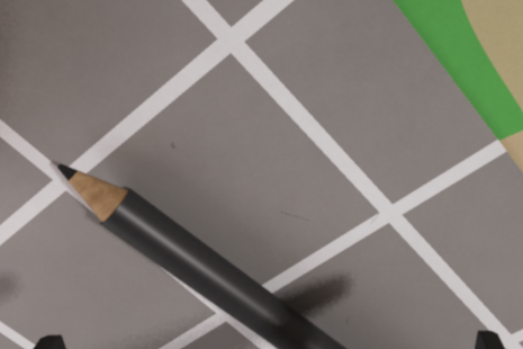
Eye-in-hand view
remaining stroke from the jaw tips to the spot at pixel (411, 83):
1.4 in
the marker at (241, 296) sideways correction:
left: 0.4 in
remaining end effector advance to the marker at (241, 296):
1.0 in
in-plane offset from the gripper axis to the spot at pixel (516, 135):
right: 2.2 in; up: 1.2 in
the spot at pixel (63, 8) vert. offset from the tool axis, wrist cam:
up: 2.3 in
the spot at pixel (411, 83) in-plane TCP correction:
right: 1.2 in; up: 1.7 in
